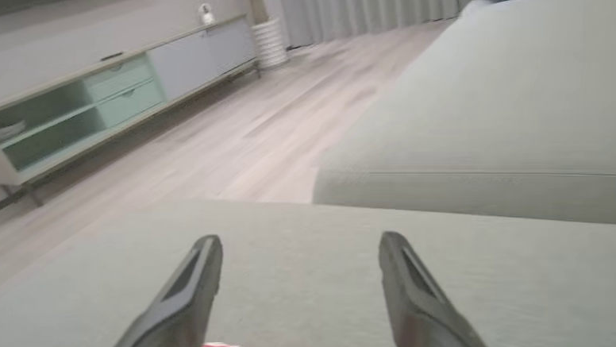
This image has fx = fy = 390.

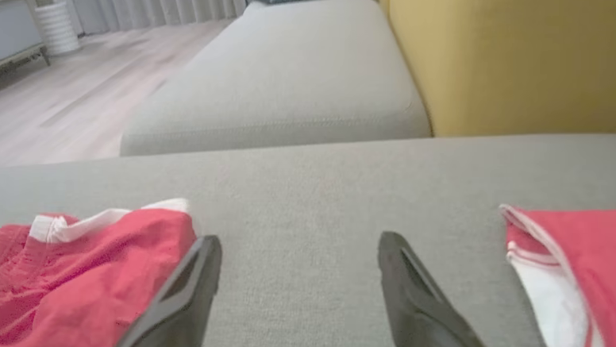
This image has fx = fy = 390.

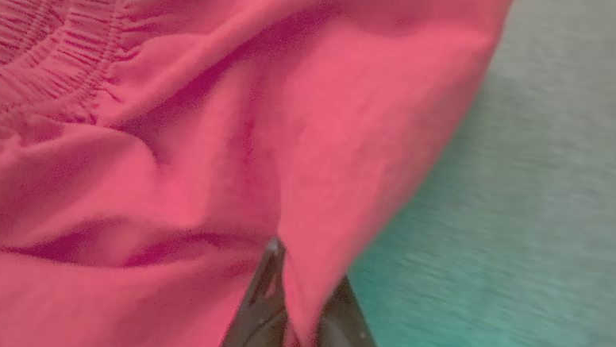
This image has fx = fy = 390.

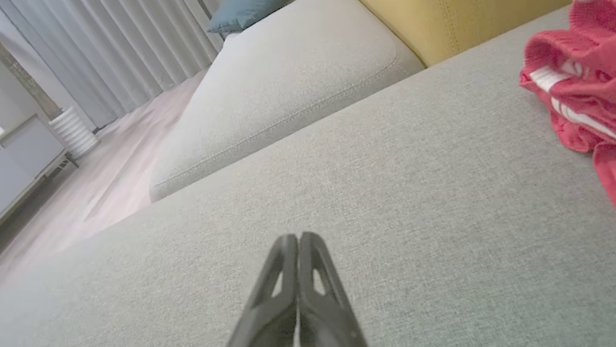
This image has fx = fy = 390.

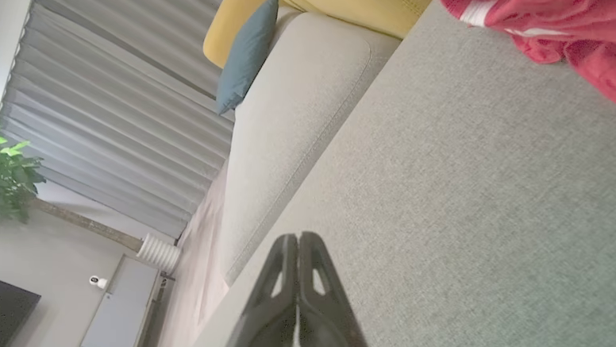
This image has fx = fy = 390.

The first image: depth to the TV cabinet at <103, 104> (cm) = 218
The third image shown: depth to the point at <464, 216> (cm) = 12
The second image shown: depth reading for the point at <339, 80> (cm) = 73
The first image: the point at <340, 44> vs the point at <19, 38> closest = point at <19, 38>
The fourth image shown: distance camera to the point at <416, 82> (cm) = 44
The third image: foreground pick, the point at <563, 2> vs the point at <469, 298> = point at <469, 298>
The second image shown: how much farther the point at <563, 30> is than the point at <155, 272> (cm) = 24
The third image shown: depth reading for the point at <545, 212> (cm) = 11
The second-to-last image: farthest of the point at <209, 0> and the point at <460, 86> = point at <209, 0>
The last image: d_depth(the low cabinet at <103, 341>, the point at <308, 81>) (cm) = 165
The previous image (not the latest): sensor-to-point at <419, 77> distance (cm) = 46
